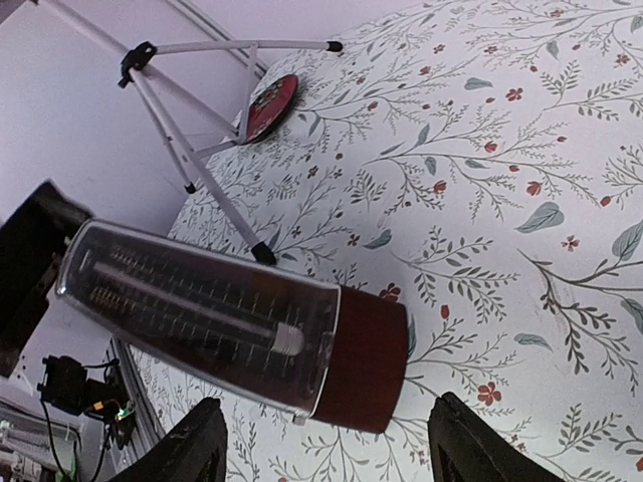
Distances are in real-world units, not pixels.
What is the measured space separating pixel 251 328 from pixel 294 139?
1.170 ft

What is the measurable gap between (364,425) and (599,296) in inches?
6.19

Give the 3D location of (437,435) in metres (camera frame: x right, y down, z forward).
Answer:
(0.033, 0.057, 0.085)

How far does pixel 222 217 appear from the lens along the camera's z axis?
1.668 ft

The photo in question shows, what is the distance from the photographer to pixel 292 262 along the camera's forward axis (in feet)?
1.124

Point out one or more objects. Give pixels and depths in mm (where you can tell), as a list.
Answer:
- red disc (270, 105)
- music stand (201, 169): 354 mm
- metronome (230, 326): 155 mm

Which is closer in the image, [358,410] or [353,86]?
[358,410]

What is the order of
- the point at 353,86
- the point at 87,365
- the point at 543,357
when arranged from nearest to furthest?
the point at 543,357 → the point at 353,86 → the point at 87,365

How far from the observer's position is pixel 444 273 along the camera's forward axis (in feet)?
0.737

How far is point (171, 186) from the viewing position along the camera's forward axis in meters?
0.717

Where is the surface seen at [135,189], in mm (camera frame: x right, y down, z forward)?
(-410, -109, 666)

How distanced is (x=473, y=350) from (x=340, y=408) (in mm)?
86

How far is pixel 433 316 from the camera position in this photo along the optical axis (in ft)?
0.708

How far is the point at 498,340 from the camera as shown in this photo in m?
0.178

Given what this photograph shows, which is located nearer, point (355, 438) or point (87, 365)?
point (355, 438)

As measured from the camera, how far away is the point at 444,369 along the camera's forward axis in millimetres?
193

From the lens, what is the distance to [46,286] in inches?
7.95

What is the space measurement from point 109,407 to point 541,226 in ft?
2.036
